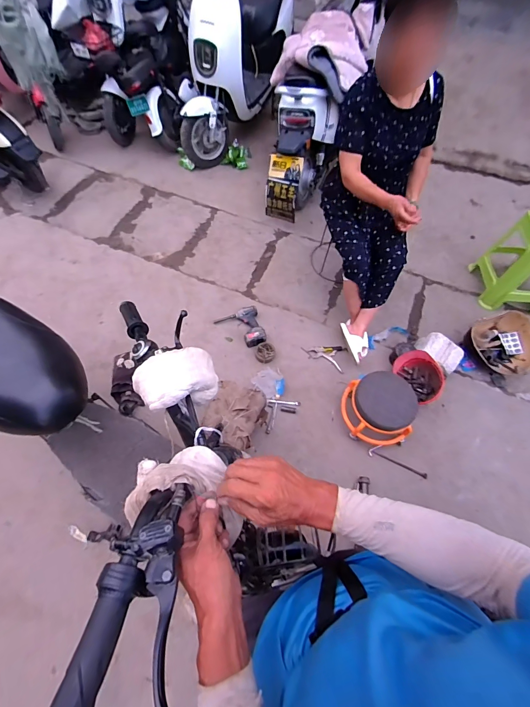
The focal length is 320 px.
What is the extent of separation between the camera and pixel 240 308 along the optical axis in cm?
186.3

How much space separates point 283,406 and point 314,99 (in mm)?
1642

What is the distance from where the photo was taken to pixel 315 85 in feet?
5.782

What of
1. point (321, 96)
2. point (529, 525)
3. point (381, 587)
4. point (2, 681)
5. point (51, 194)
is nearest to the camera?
point (381, 587)

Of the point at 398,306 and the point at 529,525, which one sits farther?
the point at 398,306

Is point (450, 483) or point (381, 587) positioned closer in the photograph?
point (381, 587)

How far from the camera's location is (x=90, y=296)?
6.122ft

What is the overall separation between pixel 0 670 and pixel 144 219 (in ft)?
7.610

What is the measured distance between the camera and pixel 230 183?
2434 mm

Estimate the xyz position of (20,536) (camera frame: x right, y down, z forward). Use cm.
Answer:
(-97.4, 72.8, 128.2)

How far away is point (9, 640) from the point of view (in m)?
1.160

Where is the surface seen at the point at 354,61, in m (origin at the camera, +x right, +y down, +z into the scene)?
(0.517, -1.676, 1.850)

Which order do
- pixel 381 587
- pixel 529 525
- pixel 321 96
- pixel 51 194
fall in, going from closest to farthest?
pixel 381 587, pixel 529 525, pixel 321 96, pixel 51 194

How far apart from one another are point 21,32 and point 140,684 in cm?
320.8

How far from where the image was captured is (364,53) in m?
2.000

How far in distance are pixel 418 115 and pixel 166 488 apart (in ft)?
5.004

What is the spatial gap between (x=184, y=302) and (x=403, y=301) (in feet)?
4.392

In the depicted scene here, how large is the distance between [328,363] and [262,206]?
1294 mm

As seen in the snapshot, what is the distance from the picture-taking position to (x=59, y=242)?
203.9 cm

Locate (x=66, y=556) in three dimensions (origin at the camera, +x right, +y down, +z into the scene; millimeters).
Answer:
(-784, 801, 1271)

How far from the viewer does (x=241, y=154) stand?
2.458 meters

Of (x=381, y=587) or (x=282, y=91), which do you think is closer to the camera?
(x=381, y=587)

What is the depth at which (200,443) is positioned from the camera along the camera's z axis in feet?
1.688
